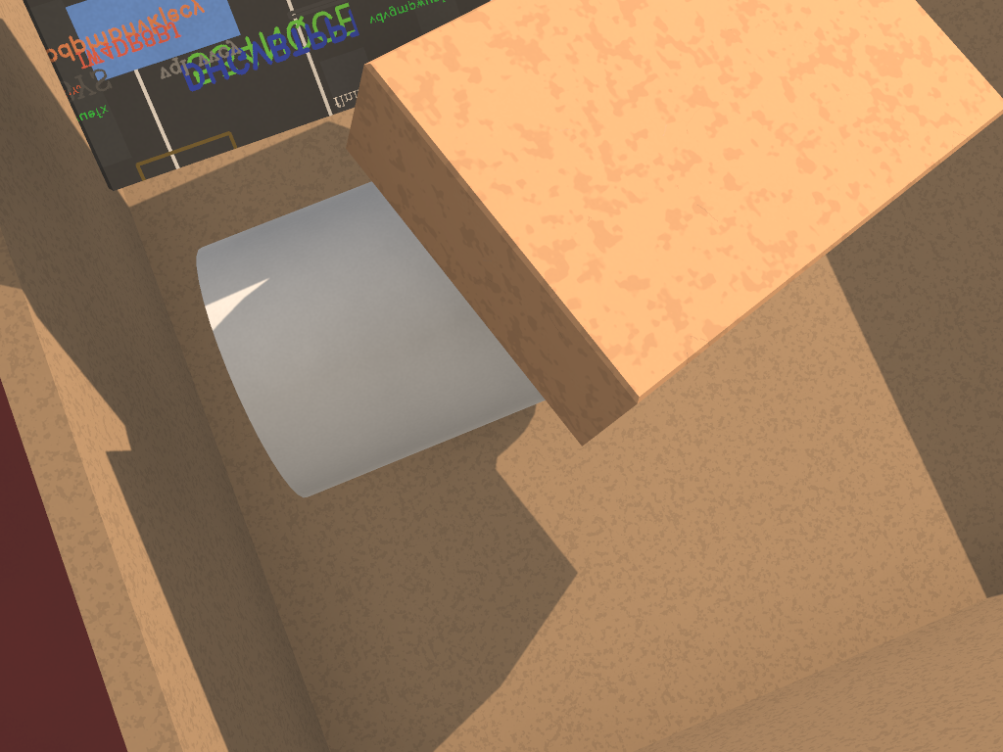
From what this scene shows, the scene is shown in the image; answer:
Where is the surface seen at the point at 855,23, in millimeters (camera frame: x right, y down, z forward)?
(81, -81, 223)

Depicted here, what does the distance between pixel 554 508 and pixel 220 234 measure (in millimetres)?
148

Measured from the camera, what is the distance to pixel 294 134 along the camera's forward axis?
13.38 inches

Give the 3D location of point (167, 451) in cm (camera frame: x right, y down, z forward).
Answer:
(-9.2, 2.1, 26.7)

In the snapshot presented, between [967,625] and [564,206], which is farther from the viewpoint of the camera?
[967,625]

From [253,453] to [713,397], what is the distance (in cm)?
15.6

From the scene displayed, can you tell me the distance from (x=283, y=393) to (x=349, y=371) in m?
0.016

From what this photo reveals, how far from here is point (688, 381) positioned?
12.92 inches

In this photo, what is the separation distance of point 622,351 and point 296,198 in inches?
7.57

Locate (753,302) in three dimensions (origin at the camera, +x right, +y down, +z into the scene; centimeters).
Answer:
(4.9, -1.4, 19.0)

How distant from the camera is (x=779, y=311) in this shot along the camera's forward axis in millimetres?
332

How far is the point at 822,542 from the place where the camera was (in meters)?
0.321

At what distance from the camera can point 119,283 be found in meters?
0.287

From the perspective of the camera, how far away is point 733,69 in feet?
0.685

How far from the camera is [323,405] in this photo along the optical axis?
0.751ft

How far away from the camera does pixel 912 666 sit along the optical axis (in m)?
0.282

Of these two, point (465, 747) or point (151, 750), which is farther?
point (465, 747)

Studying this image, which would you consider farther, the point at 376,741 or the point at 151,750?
the point at 376,741

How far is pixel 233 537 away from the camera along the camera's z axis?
0.982ft

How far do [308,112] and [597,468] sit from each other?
0.536ft

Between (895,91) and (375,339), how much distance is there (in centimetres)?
13.1
